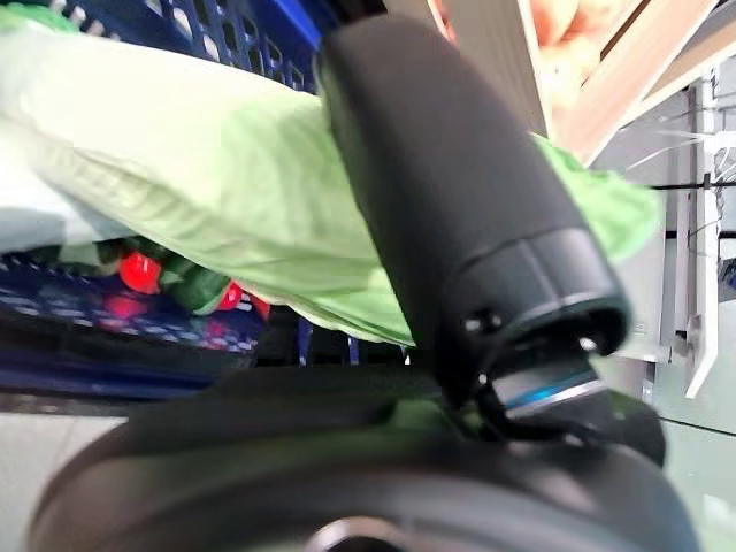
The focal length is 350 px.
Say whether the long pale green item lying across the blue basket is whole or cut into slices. whole
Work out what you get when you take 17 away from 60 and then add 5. The result is 48.
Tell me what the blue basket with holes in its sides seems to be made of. It seems to be made of plastic.
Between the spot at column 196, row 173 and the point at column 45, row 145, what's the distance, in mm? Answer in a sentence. Going straight from the spot at column 196, row 173 to the point at column 45, row 145 covers 82 millimeters.
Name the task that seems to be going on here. handling or sorting produce
